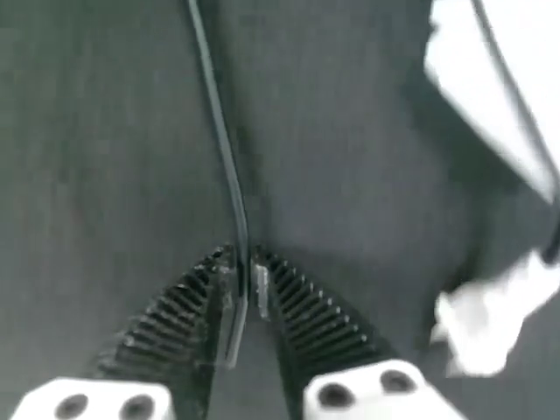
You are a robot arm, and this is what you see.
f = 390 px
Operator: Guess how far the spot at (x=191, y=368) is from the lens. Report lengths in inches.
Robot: Approximately 3 inches.
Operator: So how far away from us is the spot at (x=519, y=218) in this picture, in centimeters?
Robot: I'd estimate 13 centimeters.
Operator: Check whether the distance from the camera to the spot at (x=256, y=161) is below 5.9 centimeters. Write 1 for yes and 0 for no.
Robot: 0
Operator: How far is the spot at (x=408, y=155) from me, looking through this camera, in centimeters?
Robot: About 13 centimeters.
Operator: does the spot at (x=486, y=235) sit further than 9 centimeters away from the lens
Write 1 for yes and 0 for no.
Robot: 1
